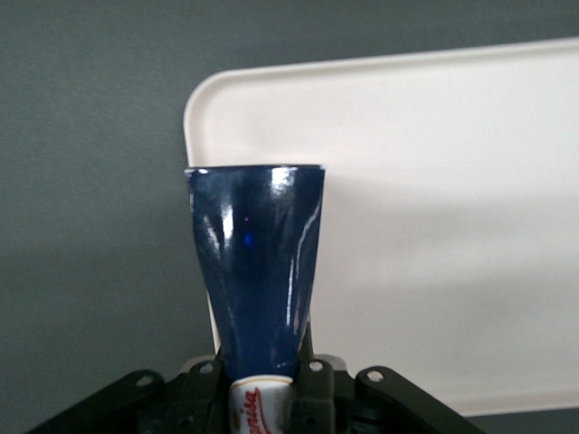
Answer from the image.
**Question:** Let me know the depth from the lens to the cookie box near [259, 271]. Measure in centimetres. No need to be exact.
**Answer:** 11 centimetres

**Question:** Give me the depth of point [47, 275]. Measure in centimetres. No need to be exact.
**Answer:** 24 centimetres

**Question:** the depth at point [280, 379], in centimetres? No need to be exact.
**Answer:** 11 centimetres

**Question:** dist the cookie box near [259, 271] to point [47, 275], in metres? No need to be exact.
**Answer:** 0.21 metres

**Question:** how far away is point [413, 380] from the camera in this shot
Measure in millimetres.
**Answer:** 259 millimetres

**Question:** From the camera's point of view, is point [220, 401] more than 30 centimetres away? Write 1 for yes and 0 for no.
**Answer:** 0

